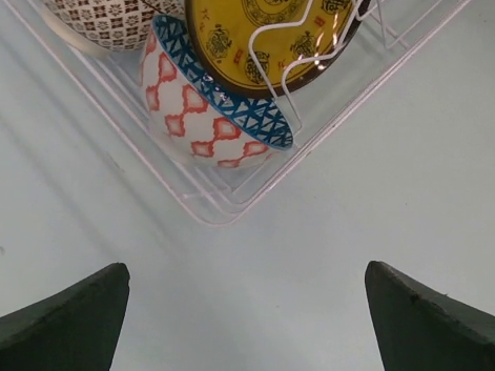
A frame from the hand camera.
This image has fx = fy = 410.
Suppose a robot must pull the brown-patterned bowl @ (101, 8), not push it, so it lines up with the image centre. Which side of the brown-patterned bowl @ (101, 8) should the gripper hold, left or right?
Options: right | left
Answer:
right
Starting from the centre of the picture, which direction leads away from the brown-patterned bowl @ (101, 8), right or left?
Options: right | left
Answer:
right
